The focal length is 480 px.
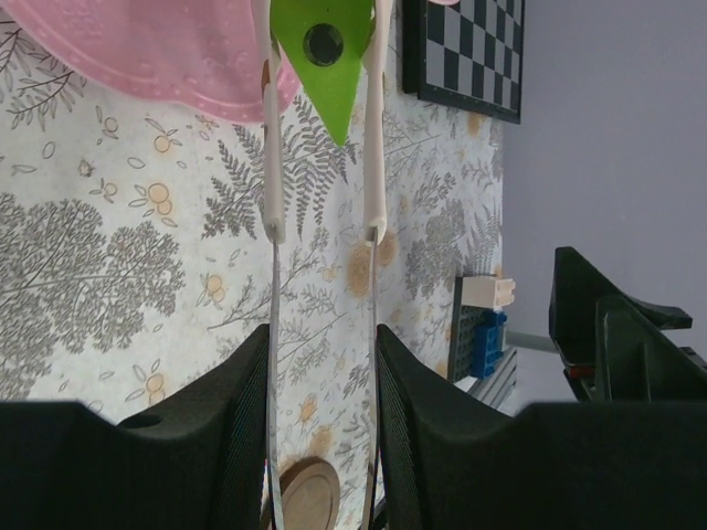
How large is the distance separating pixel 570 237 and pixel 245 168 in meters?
0.567

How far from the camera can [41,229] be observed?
0.187 m

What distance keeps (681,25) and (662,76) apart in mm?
55

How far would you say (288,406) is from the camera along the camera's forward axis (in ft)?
1.079

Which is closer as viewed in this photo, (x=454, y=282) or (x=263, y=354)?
(x=263, y=354)

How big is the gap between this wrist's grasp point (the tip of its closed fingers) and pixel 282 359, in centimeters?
18.0

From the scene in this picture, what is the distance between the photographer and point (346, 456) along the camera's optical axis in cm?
39.8

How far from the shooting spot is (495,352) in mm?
618

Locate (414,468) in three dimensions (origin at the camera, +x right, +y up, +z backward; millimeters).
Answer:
(10, -33, -76)

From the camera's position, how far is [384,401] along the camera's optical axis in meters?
0.115

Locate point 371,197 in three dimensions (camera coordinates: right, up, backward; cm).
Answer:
(0.6, 2.3, -15.9)

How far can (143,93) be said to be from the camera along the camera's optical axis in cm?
19.6

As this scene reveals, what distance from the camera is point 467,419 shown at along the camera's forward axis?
0.074 meters

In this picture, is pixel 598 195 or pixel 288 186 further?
pixel 598 195

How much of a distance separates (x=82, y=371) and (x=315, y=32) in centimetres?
17.5

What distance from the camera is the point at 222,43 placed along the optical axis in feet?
0.814

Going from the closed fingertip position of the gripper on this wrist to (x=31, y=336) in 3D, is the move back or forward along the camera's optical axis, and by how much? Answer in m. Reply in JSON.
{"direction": "forward", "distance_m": 0.037}

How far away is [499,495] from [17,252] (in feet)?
0.655

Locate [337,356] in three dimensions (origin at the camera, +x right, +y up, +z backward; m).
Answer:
(-0.013, -0.071, -0.373)

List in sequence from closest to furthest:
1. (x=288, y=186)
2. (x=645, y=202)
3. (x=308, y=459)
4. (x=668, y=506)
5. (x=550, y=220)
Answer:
(x=668, y=506) < (x=288, y=186) < (x=308, y=459) < (x=645, y=202) < (x=550, y=220)

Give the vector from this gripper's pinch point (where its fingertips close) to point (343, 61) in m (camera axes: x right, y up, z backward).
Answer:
(0.005, 0.100, -0.038)

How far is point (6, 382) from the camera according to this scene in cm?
18.0

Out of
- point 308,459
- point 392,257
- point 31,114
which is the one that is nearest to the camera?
point 31,114

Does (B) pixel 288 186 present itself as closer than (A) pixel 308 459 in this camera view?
Yes

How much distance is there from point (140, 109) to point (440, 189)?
1.133 feet

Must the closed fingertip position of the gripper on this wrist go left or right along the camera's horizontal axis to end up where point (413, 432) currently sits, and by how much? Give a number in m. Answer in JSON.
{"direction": "right", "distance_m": 0.019}

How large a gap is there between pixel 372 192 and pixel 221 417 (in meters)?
0.101
